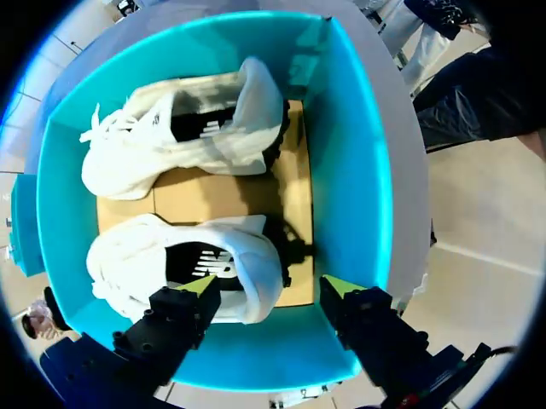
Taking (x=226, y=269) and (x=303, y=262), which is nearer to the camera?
(x=226, y=269)

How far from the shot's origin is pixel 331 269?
6.28 inches

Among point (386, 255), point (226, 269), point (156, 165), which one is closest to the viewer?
point (386, 255)

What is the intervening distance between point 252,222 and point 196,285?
10.8 centimetres

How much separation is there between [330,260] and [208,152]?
5.72 inches

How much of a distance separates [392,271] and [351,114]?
10.22 inches

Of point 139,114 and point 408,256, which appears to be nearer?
point 139,114

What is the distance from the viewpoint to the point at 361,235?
105 mm

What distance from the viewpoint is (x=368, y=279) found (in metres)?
0.10

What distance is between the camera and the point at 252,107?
0.337 feet

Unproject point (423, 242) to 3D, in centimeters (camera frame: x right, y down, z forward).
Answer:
(27.6, 6.2, 23.7)

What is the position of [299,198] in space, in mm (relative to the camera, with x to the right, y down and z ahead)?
(34, -13, 216)

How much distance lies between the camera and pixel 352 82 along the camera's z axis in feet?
0.28

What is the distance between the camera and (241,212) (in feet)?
0.70

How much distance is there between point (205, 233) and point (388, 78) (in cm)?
39.6

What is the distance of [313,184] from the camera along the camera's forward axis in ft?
0.68

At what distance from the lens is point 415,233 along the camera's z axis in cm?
23.5

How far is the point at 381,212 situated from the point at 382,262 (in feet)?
0.09

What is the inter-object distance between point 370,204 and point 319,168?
0.10m

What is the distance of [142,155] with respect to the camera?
0.395ft

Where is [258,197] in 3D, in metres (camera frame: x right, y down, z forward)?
(-0.016, -0.013, 0.215)

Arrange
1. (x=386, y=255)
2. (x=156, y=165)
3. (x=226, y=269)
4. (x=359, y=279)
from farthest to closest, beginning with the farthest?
(x=226, y=269)
(x=156, y=165)
(x=359, y=279)
(x=386, y=255)

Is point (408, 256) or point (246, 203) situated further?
point (408, 256)
